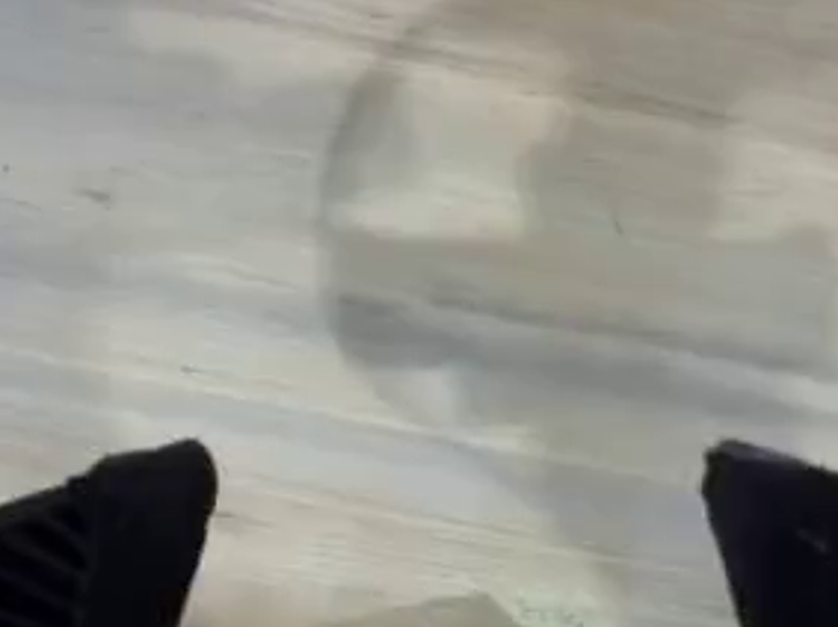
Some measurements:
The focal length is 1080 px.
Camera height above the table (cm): 42.2
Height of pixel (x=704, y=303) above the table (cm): 0.0
